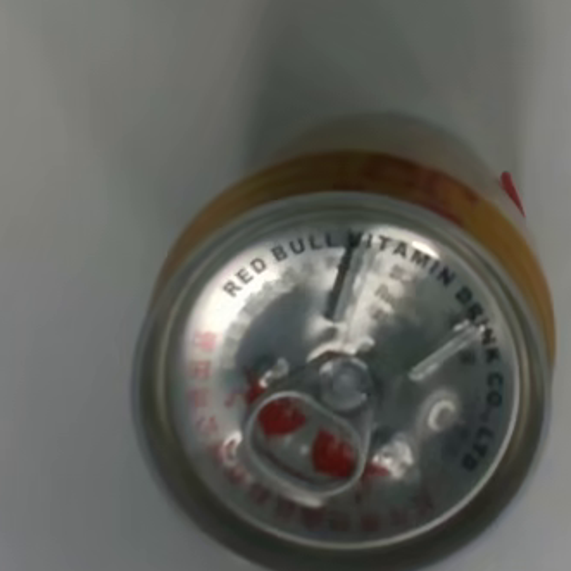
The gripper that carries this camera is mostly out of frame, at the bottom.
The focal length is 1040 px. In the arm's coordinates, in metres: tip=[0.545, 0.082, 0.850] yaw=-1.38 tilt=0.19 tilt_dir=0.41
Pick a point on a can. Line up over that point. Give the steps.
Can: at (344, 368)
Where the gripper would land: (425, 460)
Offset right in the picture ≈ -0.011 m
Offset up in the picture ≈ 0.014 m
Picture right, in the arm's axes = (cos(yaw), sin(yaw)) = (cos(-1.38), sin(-1.38)) = (0.190, -0.982)
Picture up, in the arm's axes = (-sin(yaw), cos(yaw)) = (0.982, 0.190)
Move = offset right × picture right + offset up × picture up = -0.011 × (0.190, -0.982) + 0.014 × (0.982, 0.190) = (0.012, 0.013) m
Target = tip + move = (0.545, 0.082) + (0.012, 0.013) = (0.557, 0.095) m
Length of the move = √(0.012² + 0.013²) = 0.018 m
Lined up already (within 0.02 m)? 0.018 < 0.02, so yes
